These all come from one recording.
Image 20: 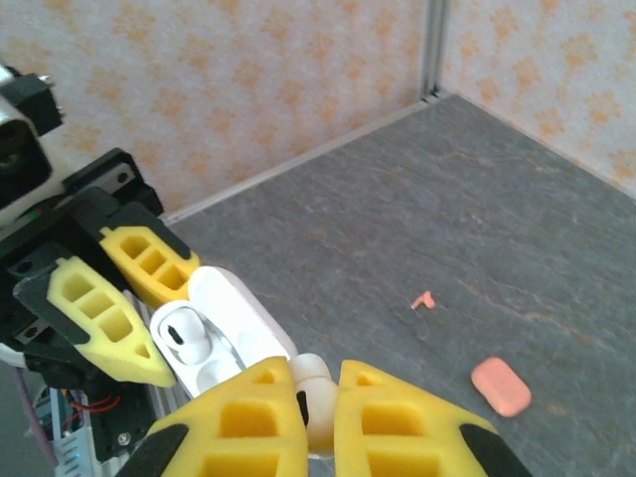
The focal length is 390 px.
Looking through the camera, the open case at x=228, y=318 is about 0.152 meters away.
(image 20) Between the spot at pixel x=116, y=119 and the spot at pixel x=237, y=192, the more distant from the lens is the spot at pixel x=237, y=192.
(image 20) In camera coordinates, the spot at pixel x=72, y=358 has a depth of 0.397 meters.
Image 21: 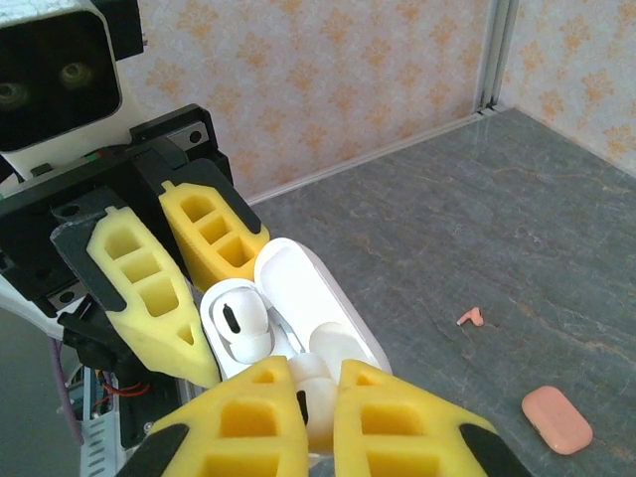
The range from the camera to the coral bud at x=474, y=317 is 0.476 meters.
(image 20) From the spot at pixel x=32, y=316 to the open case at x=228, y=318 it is 0.114 meters.
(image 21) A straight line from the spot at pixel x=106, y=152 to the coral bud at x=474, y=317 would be 0.443 meters long.
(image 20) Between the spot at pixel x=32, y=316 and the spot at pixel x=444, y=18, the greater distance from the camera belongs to the spot at pixel x=444, y=18.
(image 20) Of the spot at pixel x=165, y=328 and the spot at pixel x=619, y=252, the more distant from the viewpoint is the spot at pixel x=619, y=252.
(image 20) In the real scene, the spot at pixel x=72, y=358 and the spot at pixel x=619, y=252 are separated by 0.692 meters, point to point.
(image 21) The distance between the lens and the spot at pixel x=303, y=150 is 0.773 meters.
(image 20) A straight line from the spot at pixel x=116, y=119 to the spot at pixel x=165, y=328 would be 0.576 meters long.
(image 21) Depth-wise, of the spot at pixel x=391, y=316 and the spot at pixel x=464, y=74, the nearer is the spot at pixel x=391, y=316.
